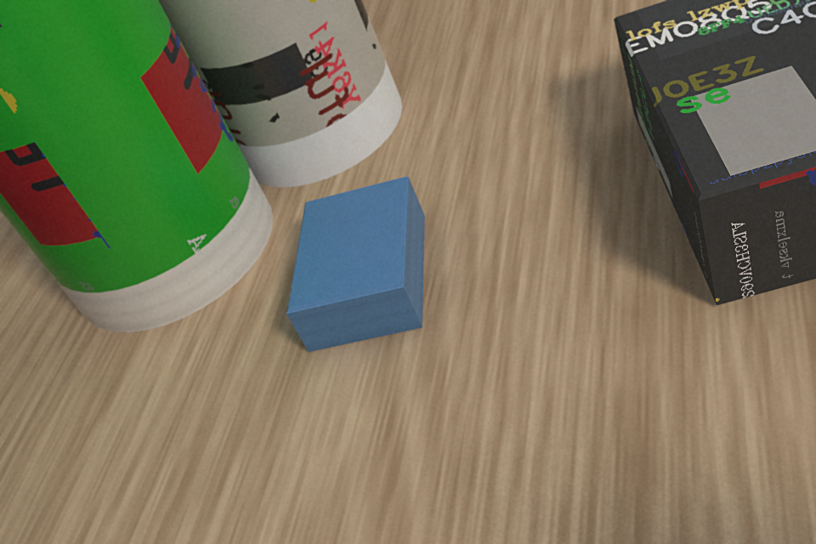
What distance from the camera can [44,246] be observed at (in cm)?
23.5

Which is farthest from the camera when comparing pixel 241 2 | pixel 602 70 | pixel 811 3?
pixel 602 70

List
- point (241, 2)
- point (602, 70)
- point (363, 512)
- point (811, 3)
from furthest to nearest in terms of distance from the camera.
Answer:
point (602, 70)
point (241, 2)
point (811, 3)
point (363, 512)

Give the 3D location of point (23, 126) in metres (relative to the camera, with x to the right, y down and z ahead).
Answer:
(-0.083, -0.031, 0.209)

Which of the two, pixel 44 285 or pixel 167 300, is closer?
pixel 167 300

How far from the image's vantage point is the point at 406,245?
21.9 cm

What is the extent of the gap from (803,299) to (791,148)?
31 millimetres

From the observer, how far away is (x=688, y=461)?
0.562 ft

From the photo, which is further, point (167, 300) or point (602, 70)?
point (602, 70)

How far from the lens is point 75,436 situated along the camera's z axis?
0.23 metres

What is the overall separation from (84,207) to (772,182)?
14.8 centimetres

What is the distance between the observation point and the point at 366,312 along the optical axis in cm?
21.4

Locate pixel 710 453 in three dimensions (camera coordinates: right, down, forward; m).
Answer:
(0.053, 0.032, 0.171)

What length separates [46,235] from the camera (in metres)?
0.23

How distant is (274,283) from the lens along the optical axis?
0.25 metres

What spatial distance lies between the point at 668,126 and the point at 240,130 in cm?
12.3

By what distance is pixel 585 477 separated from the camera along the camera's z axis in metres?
0.18

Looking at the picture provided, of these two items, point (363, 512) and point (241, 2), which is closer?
point (363, 512)

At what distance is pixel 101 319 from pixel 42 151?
0.181ft

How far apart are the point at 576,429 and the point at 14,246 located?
0.653ft

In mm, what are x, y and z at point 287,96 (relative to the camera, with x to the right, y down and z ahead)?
(-32, -46, 256)

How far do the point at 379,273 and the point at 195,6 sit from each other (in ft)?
0.28

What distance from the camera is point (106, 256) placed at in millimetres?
233
